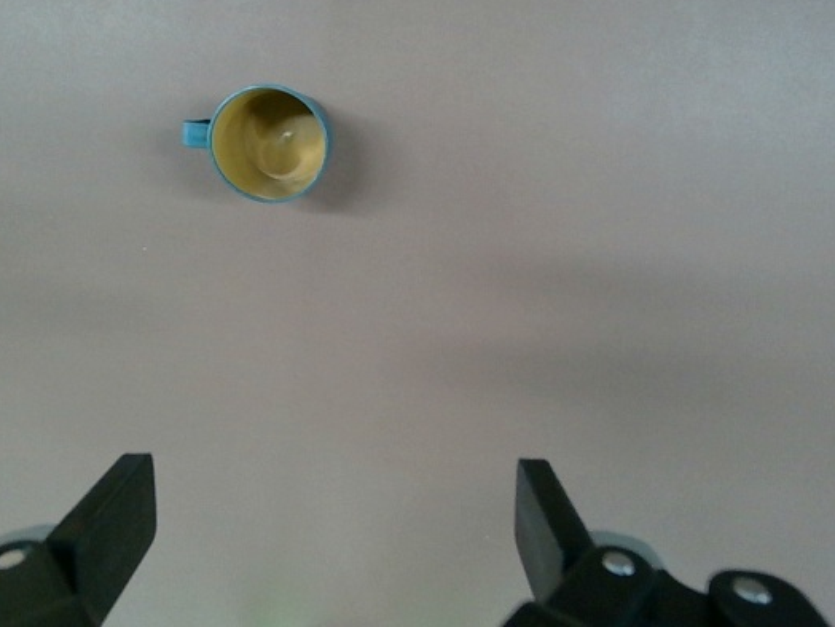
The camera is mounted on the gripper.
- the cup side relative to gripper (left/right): Left
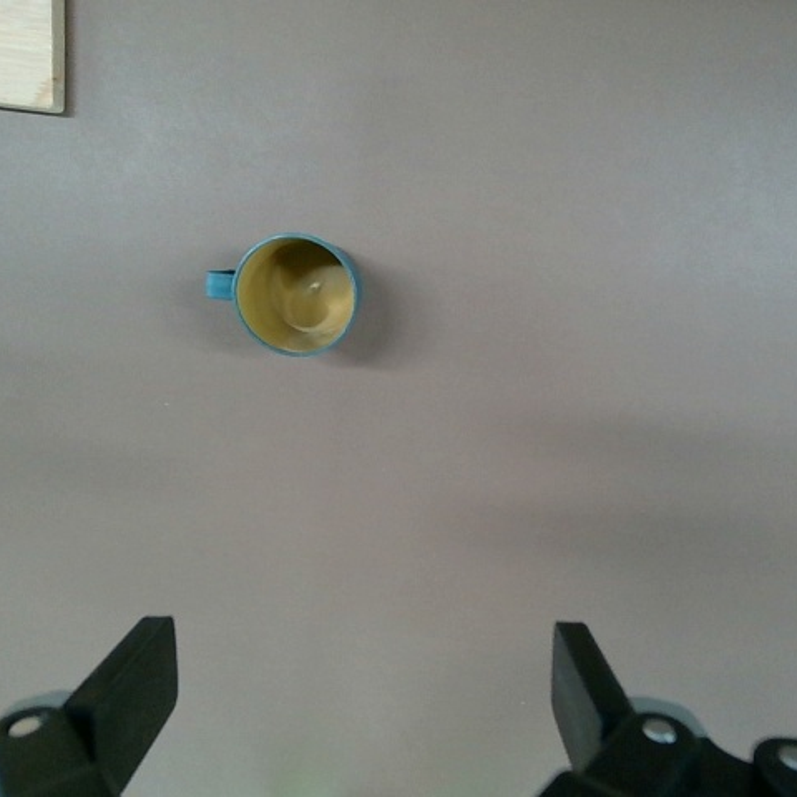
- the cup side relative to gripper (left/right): Left
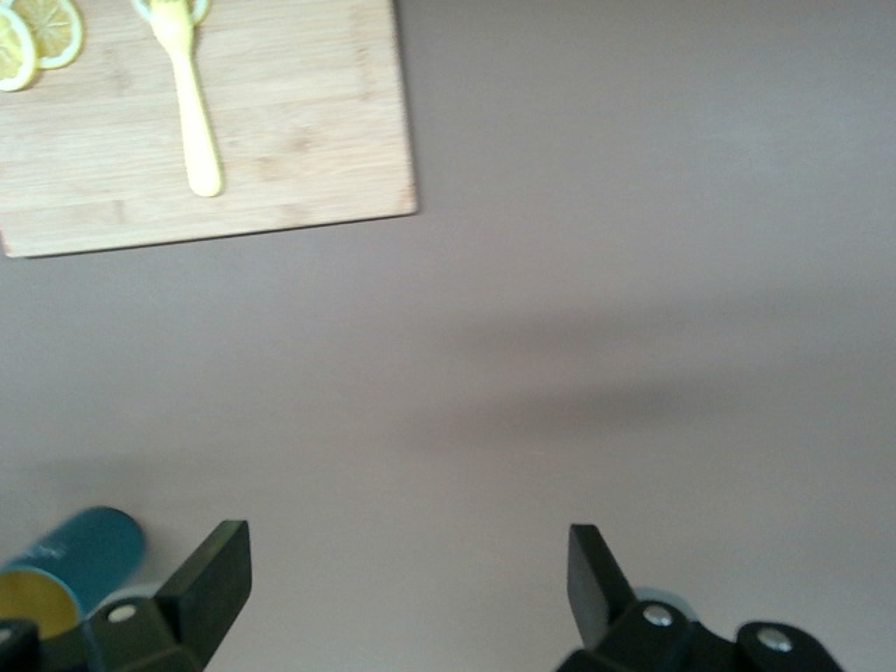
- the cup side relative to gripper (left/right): Left
